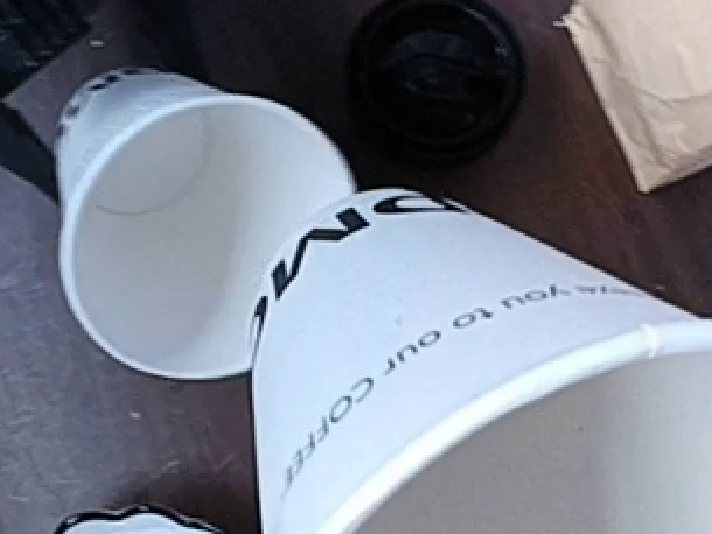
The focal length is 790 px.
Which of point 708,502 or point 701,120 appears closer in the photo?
point 708,502

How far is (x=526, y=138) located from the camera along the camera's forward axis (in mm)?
424

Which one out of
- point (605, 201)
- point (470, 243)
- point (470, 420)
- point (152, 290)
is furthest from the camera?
point (605, 201)

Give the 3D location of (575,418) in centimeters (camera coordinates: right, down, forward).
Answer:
(4.3, 3.0, 15.1)

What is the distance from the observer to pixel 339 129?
0.42 meters

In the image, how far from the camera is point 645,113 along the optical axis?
0.37 meters

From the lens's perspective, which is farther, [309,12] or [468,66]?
[309,12]

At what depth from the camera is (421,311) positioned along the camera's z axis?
10.4 centimetres

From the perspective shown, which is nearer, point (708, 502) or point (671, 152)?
point (708, 502)

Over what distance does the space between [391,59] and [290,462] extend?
323 millimetres

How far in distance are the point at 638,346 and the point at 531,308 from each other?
0.054ft

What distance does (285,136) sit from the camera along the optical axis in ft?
0.73

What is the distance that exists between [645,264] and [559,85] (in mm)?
111

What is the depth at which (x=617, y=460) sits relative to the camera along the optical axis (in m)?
0.15

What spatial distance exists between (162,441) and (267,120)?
0.747 ft

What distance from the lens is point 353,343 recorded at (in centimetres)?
10.9

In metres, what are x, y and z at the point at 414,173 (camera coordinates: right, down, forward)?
(0.031, -0.049, 0.416)

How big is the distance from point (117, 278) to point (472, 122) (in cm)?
21.9

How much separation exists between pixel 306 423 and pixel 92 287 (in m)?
0.13

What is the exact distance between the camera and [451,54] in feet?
1.30

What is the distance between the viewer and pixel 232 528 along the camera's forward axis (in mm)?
385

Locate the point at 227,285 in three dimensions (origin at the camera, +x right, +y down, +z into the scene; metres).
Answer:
(-0.039, 0.006, 0.241)

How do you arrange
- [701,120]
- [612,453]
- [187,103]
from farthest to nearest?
[701,120] > [187,103] > [612,453]
